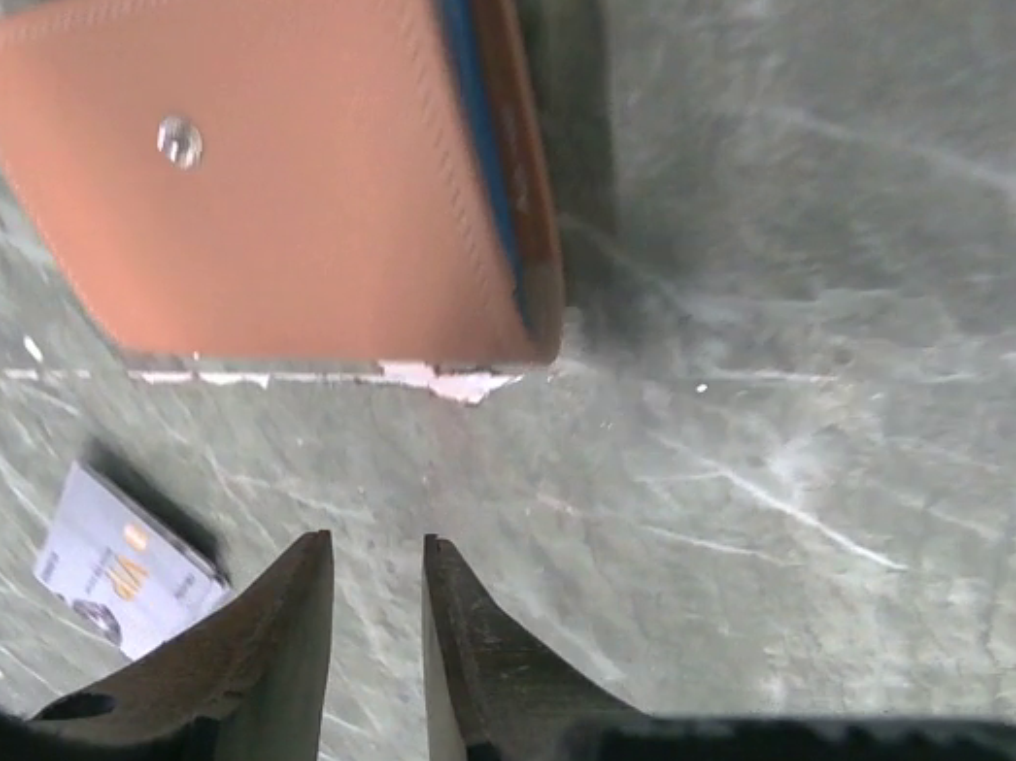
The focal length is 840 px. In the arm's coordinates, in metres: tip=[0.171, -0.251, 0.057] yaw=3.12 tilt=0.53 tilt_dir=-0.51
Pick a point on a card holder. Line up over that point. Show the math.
Card holder: pixel (222, 121)
Going straight down, the gripper lands at: (485, 417)
Error right in the image ≈ -0.038 m
Error up in the image ≈ 0.064 m
Image right, in the arm's axes = (cos(yaw), sin(yaw)) = (cos(3.12), sin(3.12)) = (-1.000, 0.022)
Image up, in the arm's axes = (-sin(yaw), cos(yaw)) = (-0.022, -1.000)
Move = error right · image right + error up · image up = -0.038 · (-1.000, 0.022) + 0.064 · (-0.022, -1.000) = (0.037, -0.065) m
Goal = tip + move = (0.171, -0.251) + (0.037, -0.065) = (0.208, -0.316) m
Length of the move = √(0.037² + (-0.065)²) = 0.075 m
Already lined up (within 0.02 m)? 0.075 ≥ 0.02, so no
